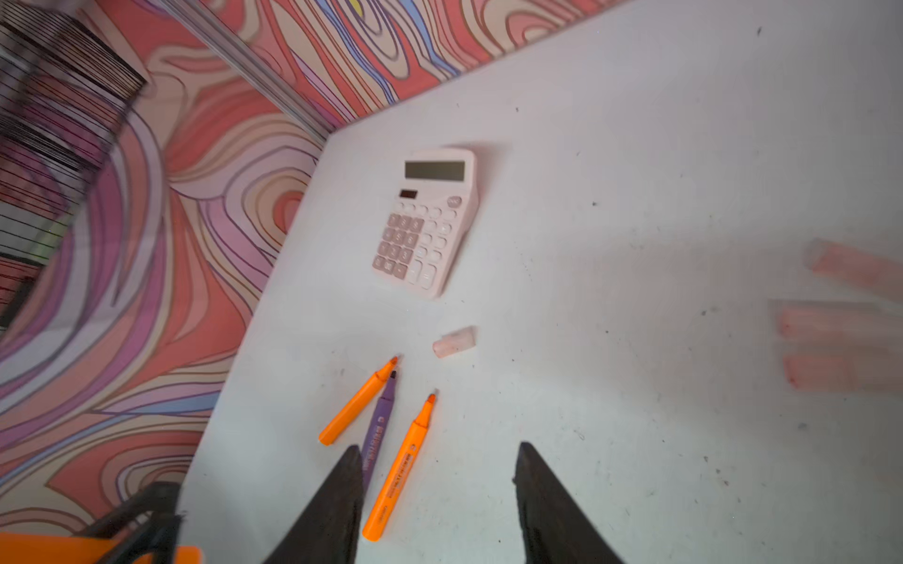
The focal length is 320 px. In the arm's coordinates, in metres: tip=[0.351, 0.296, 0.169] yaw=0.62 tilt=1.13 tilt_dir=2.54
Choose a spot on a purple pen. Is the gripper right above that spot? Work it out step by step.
Purple pen: at (379, 424)
Going straight down, the gripper lands at: (573, 472)
Error right in the image ≈ -0.164 m
Error up in the image ≈ 0.041 m
Image right, in the arm's axes = (cos(yaw), sin(yaw)) = (cos(0.62), sin(0.62)) = (0.814, 0.581)
Image up, in the arm's axes = (-sin(yaw), cos(yaw)) = (-0.581, 0.814)
Move = error right · image right + error up · image up = -0.164 · (0.814, 0.581) + 0.041 · (-0.581, 0.814) = (-0.157, -0.062) m
New position = tip + move = (0.351, 0.296) + (-0.157, -0.062) = (0.194, 0.234) m
Length of the move = √((-0.157)² + (-0.062)²) = 0.169 m
Lined up (within 0.02 m)? 0.169 ≥ 0.02, so no
